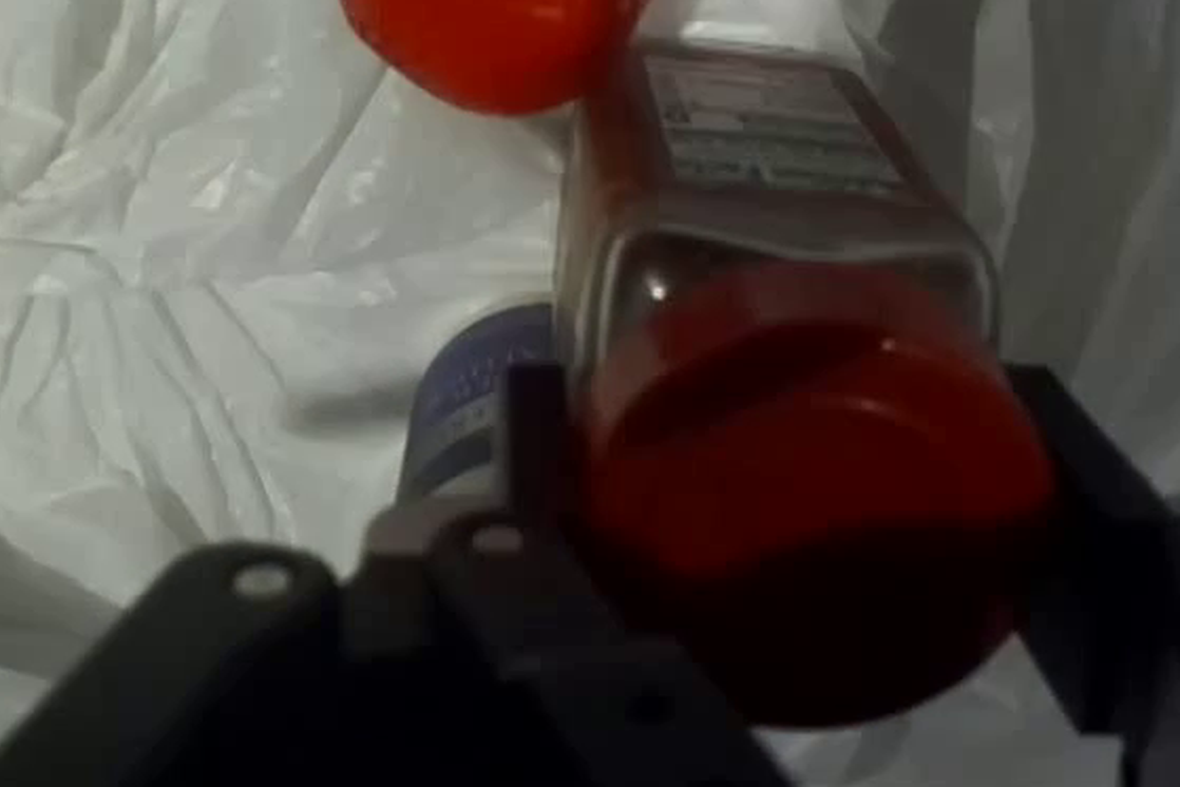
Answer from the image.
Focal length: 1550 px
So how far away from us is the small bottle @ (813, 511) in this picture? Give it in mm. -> 134
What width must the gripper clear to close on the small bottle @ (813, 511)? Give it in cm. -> 3.7
